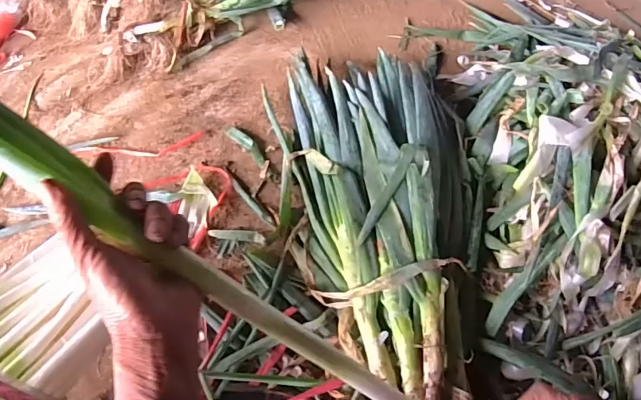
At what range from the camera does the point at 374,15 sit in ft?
4.822

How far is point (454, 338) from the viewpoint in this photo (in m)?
0.781

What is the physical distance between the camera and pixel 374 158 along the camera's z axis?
946mm

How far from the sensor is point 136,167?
113.6cm

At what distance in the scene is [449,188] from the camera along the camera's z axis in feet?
2.996

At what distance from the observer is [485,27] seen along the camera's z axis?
1.399 m

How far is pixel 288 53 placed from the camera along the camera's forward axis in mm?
1318

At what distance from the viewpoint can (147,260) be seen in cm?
33.1

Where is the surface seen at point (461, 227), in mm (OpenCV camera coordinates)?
(262, 46, 887)

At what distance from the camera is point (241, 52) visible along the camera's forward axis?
1.384 meters
